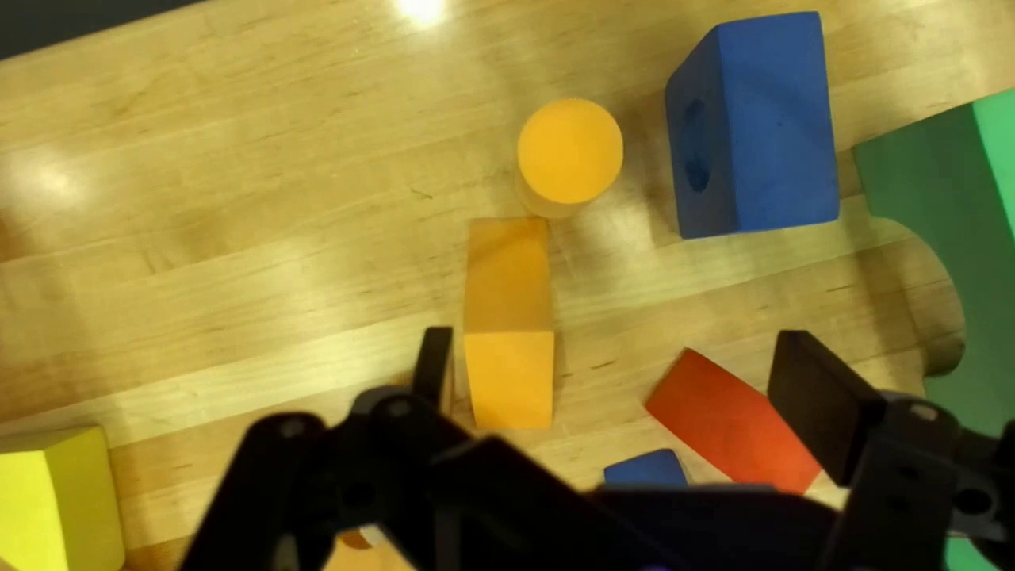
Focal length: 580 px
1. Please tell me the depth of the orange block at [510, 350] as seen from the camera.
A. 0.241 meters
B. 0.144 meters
A.
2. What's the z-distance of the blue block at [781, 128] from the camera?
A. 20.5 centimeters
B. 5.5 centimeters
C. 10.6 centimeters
A.
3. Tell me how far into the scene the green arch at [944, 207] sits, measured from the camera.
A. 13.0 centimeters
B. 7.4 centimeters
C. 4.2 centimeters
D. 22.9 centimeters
D.
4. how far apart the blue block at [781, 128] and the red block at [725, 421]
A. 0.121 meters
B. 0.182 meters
A.
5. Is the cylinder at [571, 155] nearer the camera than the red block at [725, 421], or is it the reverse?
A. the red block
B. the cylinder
B.
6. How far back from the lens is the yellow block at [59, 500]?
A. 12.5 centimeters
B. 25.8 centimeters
B.
